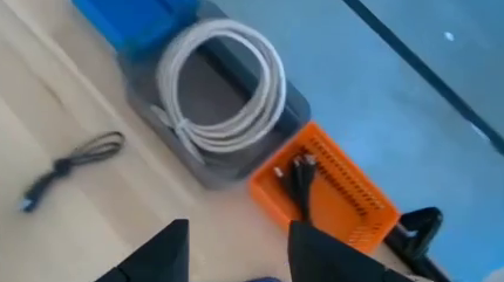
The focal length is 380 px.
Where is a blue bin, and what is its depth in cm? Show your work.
Location: (127, 5)
Edges: (77, 7), (197, 7)
Apparent size = 197 − 77 = 120 px
Actual size ≈ 14.6 cm
Distance = focal length × actual size ÷ apparent size = 380 × 14.6 ÷ 120 = 46.2 cm
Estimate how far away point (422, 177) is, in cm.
154.2
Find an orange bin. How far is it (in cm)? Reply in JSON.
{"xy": [332, 191], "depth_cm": 48.6}
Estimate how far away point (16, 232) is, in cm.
40.4
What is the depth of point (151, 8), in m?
0.514
